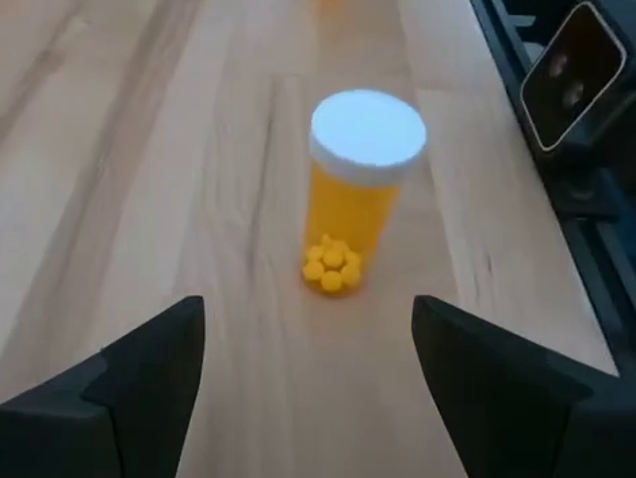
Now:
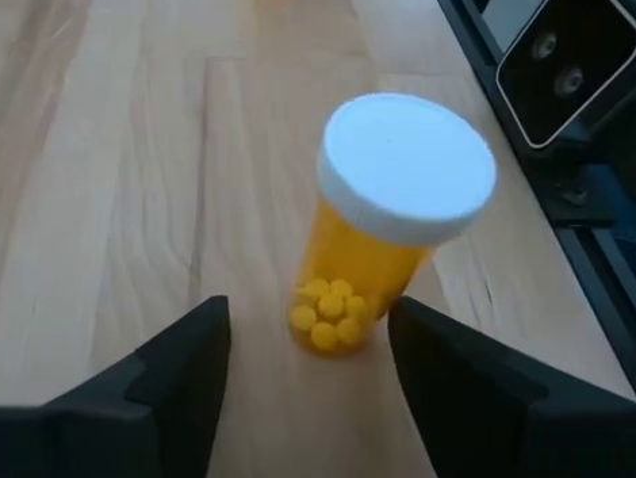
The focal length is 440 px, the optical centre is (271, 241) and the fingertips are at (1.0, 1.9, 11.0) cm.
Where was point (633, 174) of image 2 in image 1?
[625, 171]
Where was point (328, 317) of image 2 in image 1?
[332, 267]
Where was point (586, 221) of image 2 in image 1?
[591, 215]
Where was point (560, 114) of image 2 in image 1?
[565, 122]
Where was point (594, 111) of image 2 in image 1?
[595, 119]
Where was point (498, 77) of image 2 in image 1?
[522, 93]
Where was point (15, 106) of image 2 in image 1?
[130, 109]
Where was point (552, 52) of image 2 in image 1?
[563, 70]
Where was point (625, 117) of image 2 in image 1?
[618, 124]
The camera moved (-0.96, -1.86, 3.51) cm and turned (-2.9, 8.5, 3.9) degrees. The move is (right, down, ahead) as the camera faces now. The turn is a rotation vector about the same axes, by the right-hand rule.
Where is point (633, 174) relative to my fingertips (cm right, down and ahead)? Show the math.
In image 1: (625, 171)
Lens distortion: small
Without the rotation = (625, 171) rotated by (2.9, -8.5, -3.9) degrees = (526, 136)
Shift in x = 526 − 633 = -107 px
Pixels from centre = 526 − 271 = 255 px
Depth = (focal length × move right − pixels from centre × move ahead) / shift = (440 × (-0.96) − 255 × 3.51) / (-107) = (-422.4 − 895.05) / (-107) = -1317.45 / (-107) = 12.3 cm
Right of the camera ≈ 10.3 cm
Down from the camera ≈ -1.9 cm
From the fingertips = (right, down, depth) − fingertips = (10.3, -1.9, 12.3) − (1.0, 1.9, 11.0) = (9.3, -3.8, 1.3) cm
Between the fingers? no
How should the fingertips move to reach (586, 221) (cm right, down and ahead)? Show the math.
In image 1: (591, 215)
Lens distortion: small
Without the rotation = (591, 215) rotated by (2.9, -8.5, -3.9) degrees = (499, 178)
Shift in x = 499 − 586 = -87 px
Pixels from centre = 499 − 271 = 228 px
Depth = (focal length × move right − pixels from centre × move ahead) / shift = (440 × (-0.96) − 228 × 3.51) / (-87) = (-422.4 − 800.28) / (-87) = -1222.68 / (-87) = 14.1 cm
Right of the camera ≈ 10.3 cm
Down from the camera ≈ -0.6 cm
From the fingertips = (right, down, depth) − fingertips = (10.3, -0.6, 14.1) − (1.0, 1.9, 11.0) = (9.3, -2.5, 3.1) cm
Between the fingers? no
